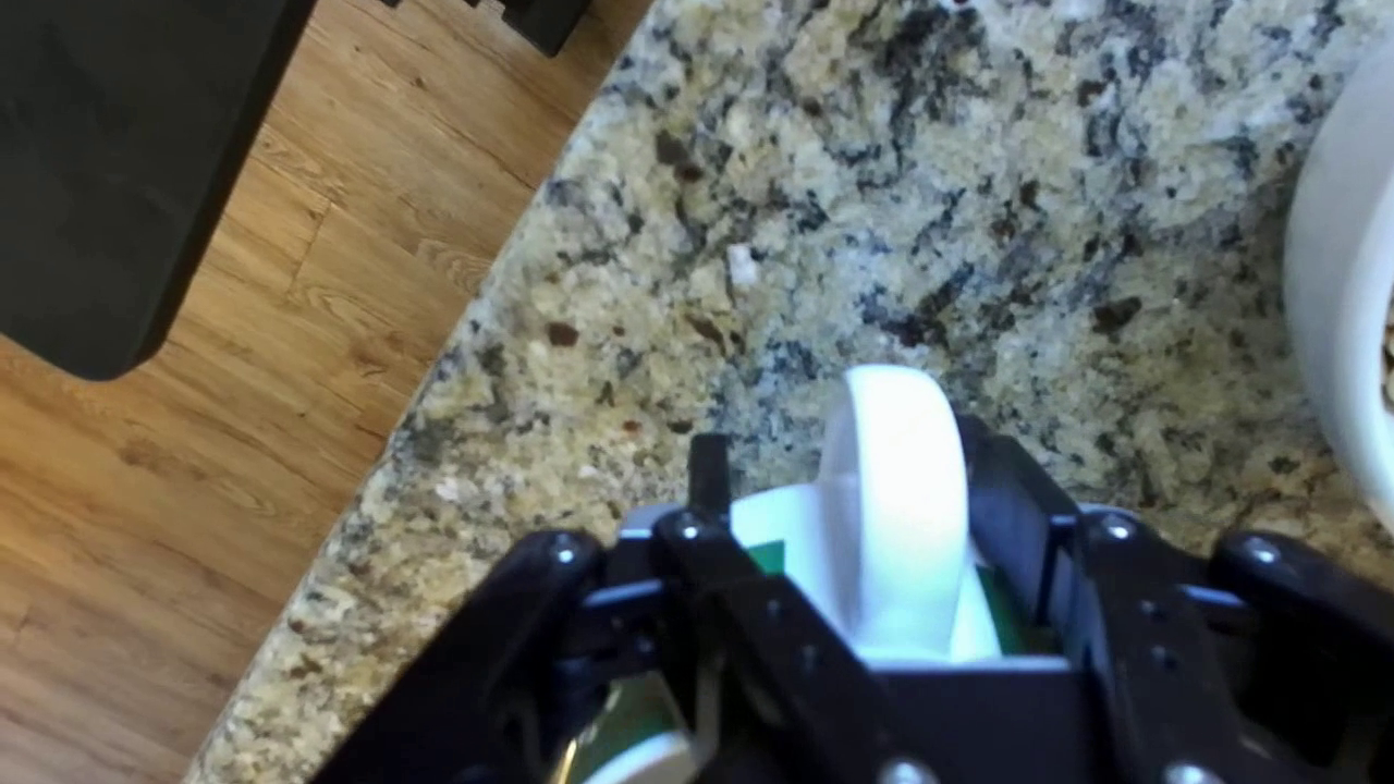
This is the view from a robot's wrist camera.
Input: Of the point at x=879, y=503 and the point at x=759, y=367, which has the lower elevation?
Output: the point at x=759, y=367
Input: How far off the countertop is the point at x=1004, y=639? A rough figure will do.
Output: approx. 7 cm
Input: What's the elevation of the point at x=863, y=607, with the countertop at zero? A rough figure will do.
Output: approx. 7 cm
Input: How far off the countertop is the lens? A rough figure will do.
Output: approx. 18 cm
